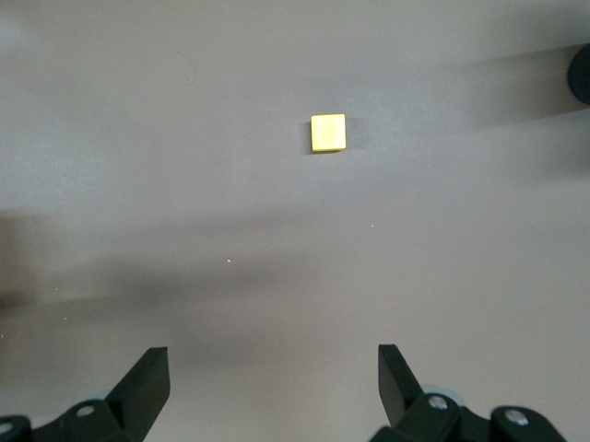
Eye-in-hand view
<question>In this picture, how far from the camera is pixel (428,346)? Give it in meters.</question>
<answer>0.600 metres</answer>
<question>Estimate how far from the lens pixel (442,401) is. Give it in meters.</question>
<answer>0.104 metres</answer>
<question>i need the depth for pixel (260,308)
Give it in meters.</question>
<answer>0.603 metres</answer>
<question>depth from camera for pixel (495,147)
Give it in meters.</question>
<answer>0.550 metres</answer>
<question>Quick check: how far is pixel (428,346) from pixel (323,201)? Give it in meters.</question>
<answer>0.305 metres</answer>
